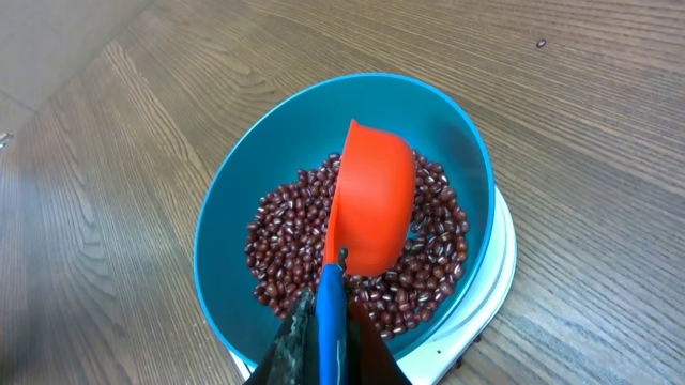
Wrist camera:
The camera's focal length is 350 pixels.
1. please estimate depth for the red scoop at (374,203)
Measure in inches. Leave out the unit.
5
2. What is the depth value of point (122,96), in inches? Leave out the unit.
23
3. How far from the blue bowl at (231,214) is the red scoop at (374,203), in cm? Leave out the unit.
14
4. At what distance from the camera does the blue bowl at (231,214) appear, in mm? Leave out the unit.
227
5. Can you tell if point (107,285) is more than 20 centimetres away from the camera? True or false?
true
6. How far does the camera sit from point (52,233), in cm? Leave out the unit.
48
